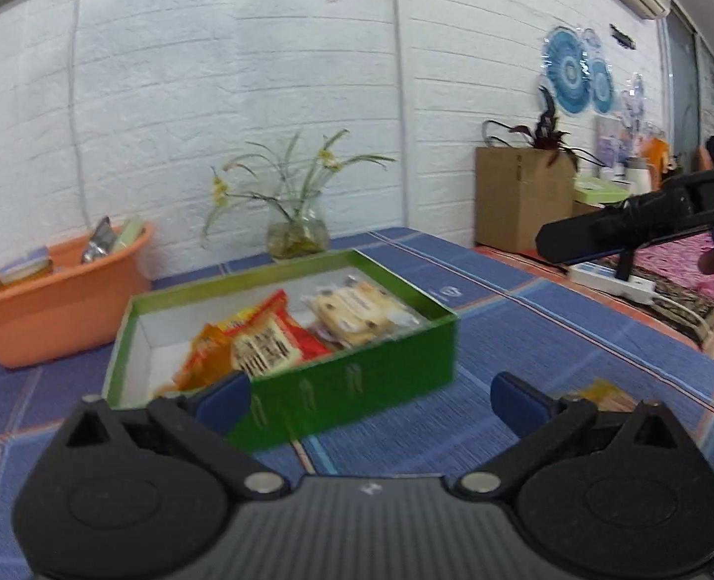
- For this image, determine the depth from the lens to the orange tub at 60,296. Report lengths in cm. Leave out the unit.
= 32.9
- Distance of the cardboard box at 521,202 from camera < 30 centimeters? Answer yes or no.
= No
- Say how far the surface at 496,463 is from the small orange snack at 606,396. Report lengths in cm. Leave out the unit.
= 21.4
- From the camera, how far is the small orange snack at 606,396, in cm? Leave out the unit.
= 21.3
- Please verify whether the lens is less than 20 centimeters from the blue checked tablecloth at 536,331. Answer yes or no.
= No
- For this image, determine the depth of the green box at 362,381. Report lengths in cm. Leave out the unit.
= 26.3
